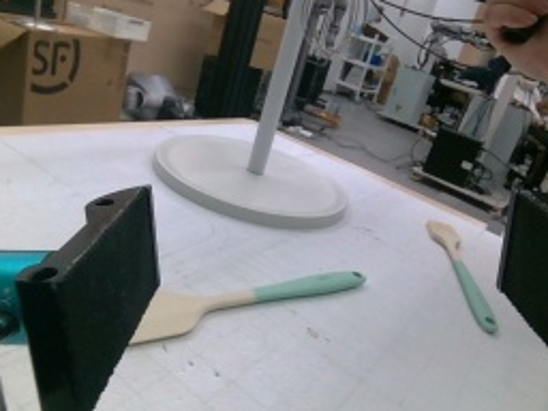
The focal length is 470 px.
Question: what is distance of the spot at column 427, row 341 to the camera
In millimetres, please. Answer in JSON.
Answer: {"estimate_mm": 314}

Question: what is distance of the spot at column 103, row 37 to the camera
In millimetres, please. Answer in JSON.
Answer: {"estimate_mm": 1843}

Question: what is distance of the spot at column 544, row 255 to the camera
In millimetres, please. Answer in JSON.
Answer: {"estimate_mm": 86}

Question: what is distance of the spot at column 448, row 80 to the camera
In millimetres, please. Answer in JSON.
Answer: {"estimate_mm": 4333}

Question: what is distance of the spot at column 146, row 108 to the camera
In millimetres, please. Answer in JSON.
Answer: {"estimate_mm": 2511}

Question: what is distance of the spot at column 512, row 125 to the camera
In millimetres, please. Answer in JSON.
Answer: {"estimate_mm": 3264}

